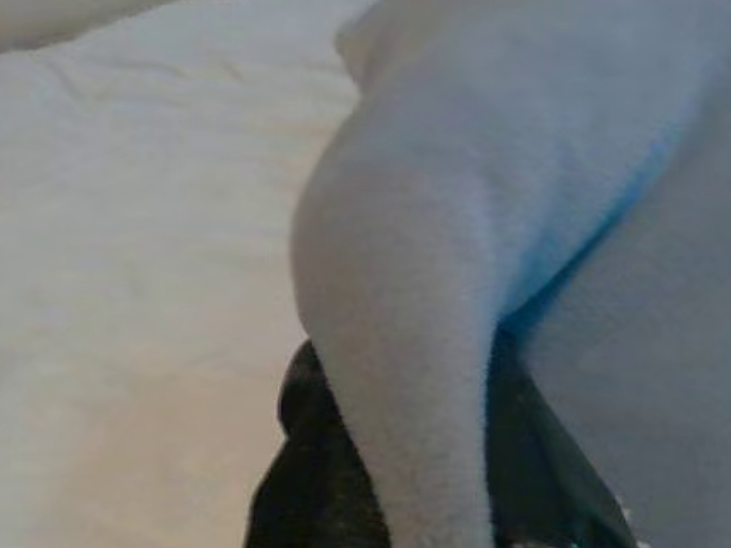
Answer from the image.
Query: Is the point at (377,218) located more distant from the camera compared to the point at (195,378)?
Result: nope
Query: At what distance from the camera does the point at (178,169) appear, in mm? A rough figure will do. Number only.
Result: 617
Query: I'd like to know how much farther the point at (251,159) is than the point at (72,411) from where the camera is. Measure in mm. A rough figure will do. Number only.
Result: 221
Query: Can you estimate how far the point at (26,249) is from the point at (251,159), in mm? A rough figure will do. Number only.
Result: 199
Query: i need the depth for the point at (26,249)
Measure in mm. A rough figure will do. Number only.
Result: 541
